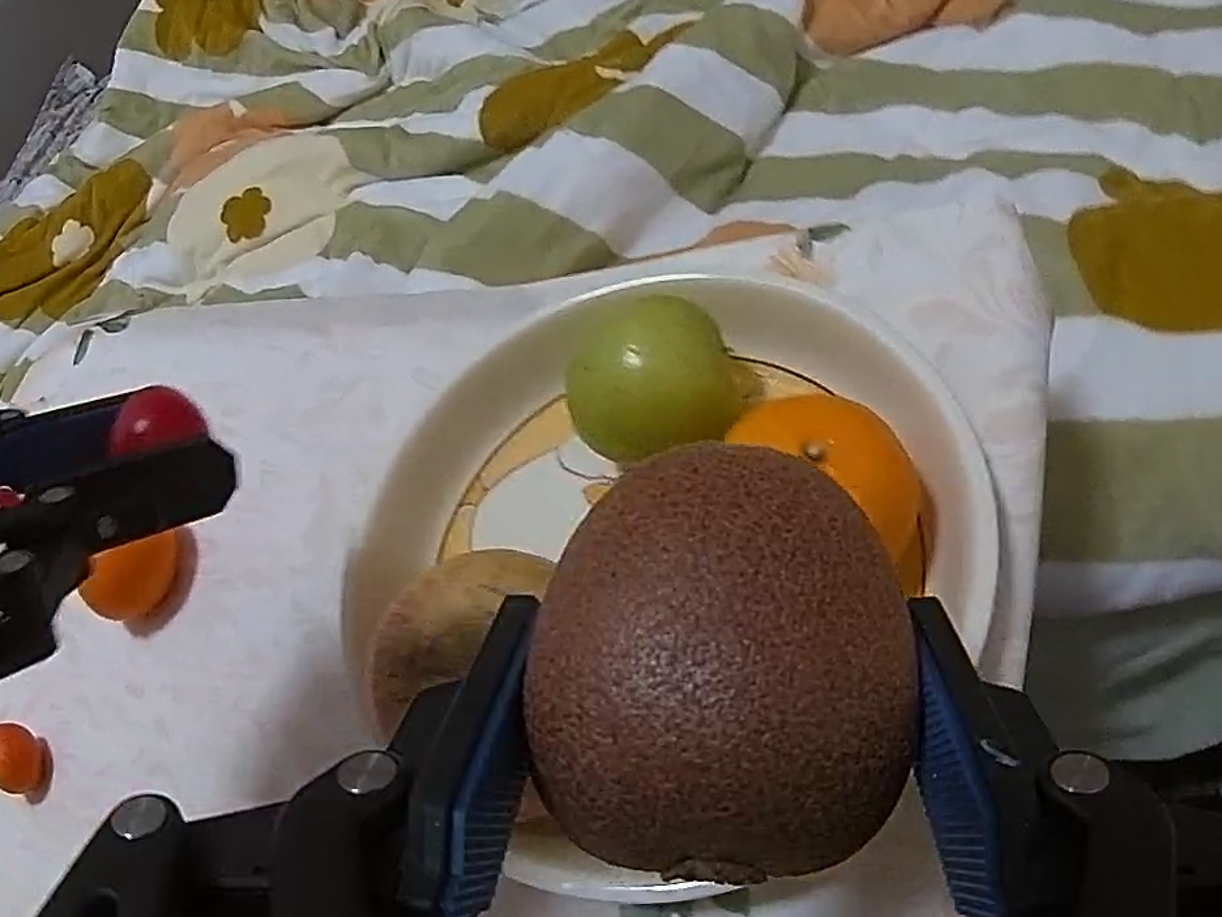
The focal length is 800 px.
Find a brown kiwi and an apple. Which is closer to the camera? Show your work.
Brown kiwi: pixel (725, 653), depth ≈ 8.9 cm
Apple: pixel (652, 382), depth ≈ 23.3 cm
Comparison: 8.9 < 23.3
Answer: brown kiwi
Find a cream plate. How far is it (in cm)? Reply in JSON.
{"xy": [492, 470], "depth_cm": 27.9}
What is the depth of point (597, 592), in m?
0.096
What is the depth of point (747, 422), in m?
0.219
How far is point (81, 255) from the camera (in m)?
0.851
